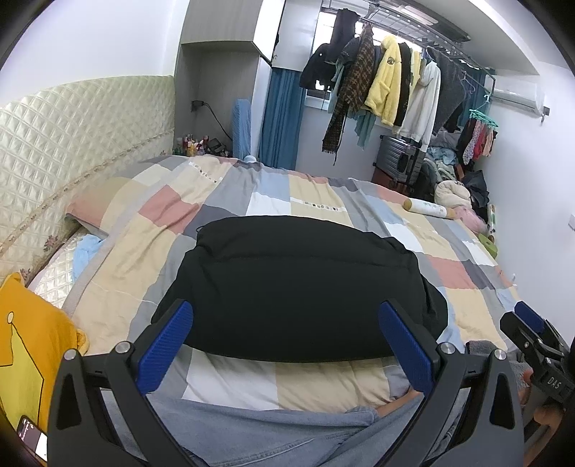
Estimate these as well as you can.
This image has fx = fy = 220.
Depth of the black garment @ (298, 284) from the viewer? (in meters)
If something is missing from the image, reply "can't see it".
0.30
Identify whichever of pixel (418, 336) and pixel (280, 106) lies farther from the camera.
pixel (280, 106)
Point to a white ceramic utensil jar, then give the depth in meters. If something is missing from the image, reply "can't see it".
can't see it
